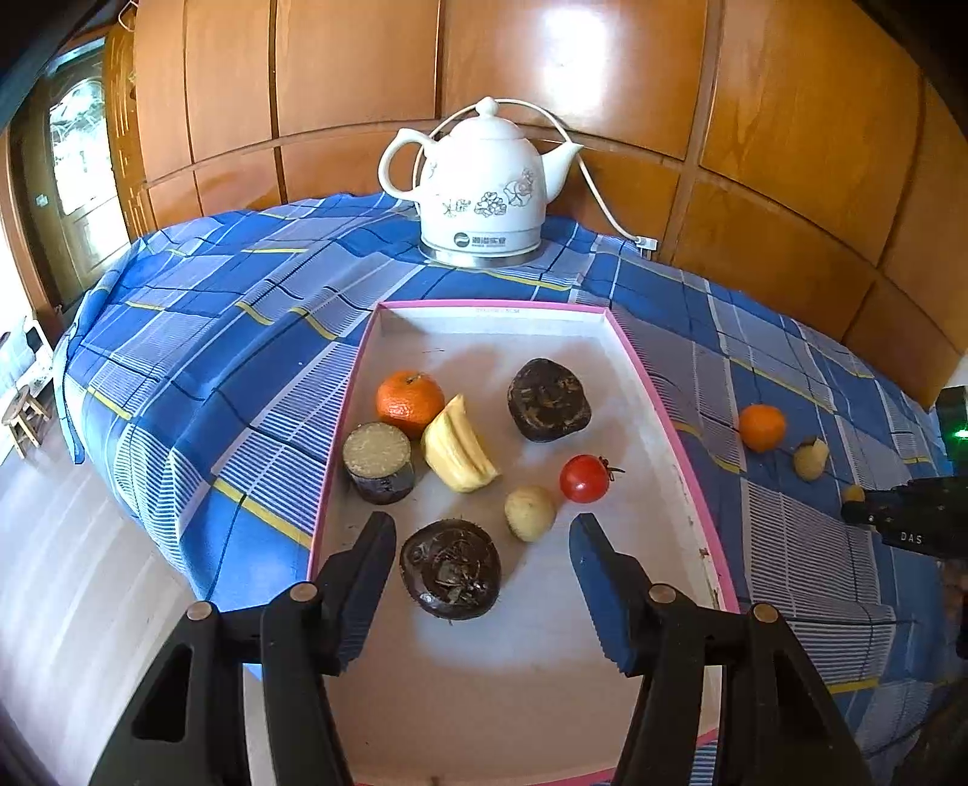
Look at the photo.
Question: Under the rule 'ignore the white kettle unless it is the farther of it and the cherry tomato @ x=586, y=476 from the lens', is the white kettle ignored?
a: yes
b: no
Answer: b

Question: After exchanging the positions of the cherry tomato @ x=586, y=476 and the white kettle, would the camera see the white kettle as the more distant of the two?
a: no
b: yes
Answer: a

